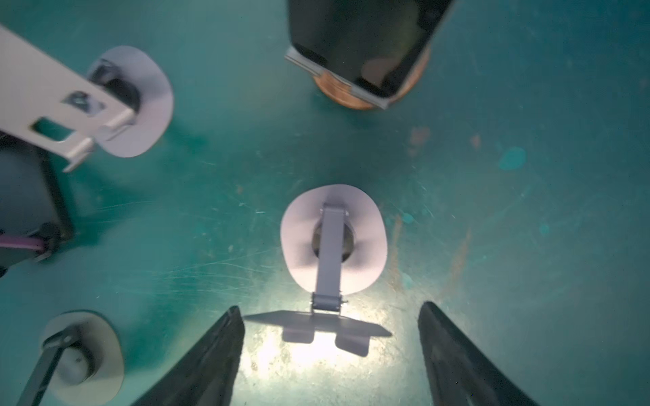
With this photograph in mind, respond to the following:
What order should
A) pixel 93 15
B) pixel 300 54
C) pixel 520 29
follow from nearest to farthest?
pixel 300 54
pixel 520 29
pixel 93 15

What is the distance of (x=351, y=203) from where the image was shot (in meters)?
0.177

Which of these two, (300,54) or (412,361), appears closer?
(300,54)

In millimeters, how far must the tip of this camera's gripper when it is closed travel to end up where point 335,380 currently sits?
132

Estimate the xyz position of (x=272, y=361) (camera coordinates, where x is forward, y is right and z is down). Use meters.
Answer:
(0.189, -0.045, 0.135)

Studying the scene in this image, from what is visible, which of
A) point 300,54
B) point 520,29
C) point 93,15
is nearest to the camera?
point 300,54

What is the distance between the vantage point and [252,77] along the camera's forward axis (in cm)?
18.1

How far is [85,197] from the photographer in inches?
7.85

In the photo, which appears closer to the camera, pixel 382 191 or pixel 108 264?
pixel 382 191

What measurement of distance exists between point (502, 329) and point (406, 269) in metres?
0.082

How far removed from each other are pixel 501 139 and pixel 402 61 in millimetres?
109

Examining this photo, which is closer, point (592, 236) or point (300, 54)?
point (300, 54)

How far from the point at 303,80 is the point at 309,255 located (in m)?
0.129

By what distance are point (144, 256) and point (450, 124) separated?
270 mm

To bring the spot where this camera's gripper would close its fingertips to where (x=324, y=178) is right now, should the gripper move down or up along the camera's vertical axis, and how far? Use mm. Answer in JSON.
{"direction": "up", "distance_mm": 57}

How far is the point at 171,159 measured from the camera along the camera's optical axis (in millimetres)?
190

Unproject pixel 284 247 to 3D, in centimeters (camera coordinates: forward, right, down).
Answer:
(18.3, -3.4, 4.5)

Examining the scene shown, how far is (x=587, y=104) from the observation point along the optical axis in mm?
160

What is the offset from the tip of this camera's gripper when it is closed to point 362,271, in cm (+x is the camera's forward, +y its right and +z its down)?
(8.5, 2.9, 1.1)

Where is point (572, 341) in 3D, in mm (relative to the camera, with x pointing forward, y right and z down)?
(167, 180, 107)

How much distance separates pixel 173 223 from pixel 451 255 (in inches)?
8.92

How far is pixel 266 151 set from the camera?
183 mm

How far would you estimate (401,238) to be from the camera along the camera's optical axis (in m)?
0.176

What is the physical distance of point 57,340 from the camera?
0.192 meters

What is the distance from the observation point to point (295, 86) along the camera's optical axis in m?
0.178

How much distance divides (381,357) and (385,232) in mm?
94

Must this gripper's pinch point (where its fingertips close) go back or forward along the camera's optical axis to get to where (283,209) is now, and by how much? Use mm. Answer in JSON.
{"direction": "forward", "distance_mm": 89}
